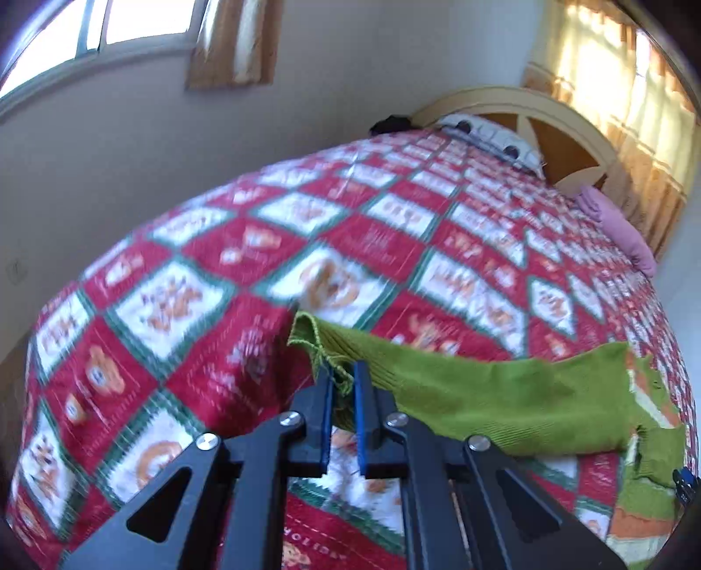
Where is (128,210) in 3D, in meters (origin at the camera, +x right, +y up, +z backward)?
(-0.807, 0.335, -0.732)

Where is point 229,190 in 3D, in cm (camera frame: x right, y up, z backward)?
(-16.1, 15.5, -33.8)

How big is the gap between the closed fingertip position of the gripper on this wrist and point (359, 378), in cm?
3.3

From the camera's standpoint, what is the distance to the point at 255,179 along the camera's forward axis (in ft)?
1.244

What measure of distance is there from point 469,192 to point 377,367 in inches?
19.42

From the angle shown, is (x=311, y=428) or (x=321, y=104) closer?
(x=311, y=428)

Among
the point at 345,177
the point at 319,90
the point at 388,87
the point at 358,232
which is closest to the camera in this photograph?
the point at 358,232

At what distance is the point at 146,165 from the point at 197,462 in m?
1.090

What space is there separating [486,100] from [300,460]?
1840 millimetres

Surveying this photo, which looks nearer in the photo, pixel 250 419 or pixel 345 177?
pixel 250 419

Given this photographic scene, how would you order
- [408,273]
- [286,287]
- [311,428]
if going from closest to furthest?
1. [311,428]
2. [286,287]
3. [408,273]

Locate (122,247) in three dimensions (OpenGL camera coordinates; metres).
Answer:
(-0.252, 0.060, -0.227)

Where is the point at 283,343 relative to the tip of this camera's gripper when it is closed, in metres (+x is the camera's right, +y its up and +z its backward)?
(-0.035, 0.008, -0.029)

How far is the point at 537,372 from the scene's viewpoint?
171mm

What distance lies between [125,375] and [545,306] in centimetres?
43.7

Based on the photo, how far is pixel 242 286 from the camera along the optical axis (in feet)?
0.647

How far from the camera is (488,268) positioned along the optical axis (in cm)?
30.0

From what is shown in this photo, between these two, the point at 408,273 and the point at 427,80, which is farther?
the point at 427,80

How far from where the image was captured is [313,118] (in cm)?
133.2

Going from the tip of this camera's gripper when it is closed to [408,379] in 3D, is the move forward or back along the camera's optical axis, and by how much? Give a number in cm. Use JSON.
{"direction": "forward", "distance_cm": 2.5}

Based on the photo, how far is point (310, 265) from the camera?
22.6 cm

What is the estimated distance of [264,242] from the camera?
9.61 inches

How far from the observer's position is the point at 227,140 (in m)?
0.959

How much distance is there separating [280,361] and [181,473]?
0.106m

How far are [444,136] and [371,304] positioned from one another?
4.030ft

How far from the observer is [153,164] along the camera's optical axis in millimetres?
728

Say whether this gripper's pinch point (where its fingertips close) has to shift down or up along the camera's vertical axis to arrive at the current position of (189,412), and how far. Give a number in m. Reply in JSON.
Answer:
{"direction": "down", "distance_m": 0.028}
